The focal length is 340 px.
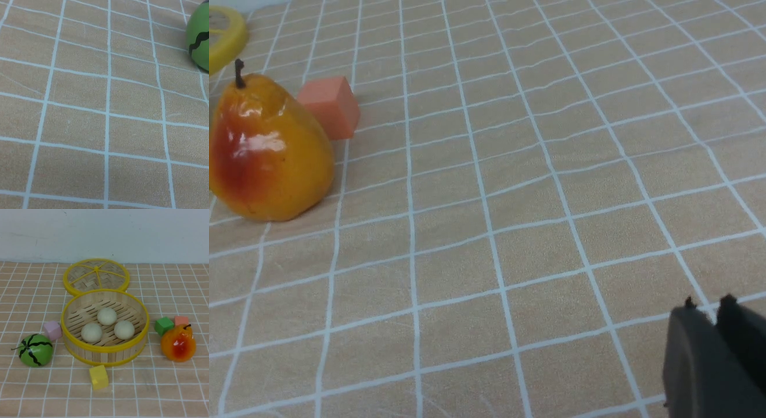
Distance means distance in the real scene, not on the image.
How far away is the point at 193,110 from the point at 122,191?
114 millimetres

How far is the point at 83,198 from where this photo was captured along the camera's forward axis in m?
0.22

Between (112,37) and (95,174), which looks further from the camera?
(112,37)

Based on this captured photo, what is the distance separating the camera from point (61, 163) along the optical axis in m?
0.23

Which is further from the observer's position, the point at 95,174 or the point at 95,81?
the point at 95,81

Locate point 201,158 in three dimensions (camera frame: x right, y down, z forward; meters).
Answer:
(0.077, 0.043, 0.263)

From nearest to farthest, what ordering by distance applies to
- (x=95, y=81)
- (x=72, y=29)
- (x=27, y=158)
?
(x=27, y=158) < (x=95, y=81) < (x=72, y=29)

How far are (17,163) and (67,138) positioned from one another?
3.9 centimetres

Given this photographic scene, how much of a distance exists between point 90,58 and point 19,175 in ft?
0.45

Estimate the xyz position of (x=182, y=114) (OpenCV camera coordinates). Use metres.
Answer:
(0.069, 0.009, 0.293)

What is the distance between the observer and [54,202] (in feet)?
0.69

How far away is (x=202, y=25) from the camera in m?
0.32

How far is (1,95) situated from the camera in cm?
25.9

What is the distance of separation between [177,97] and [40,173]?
0.15 metres

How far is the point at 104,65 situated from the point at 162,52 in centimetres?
7.5

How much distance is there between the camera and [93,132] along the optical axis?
0.26 meters

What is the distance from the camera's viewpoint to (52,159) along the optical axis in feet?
0.76

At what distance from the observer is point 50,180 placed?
0.723ft

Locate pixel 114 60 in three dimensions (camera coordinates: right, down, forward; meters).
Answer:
(0.009, -0.042, 0.324)

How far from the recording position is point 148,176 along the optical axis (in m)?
0.24

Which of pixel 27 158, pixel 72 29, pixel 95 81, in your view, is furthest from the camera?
pixel 72 29

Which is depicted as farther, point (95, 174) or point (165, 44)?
point (165, 44)

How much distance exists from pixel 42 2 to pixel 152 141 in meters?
0.20
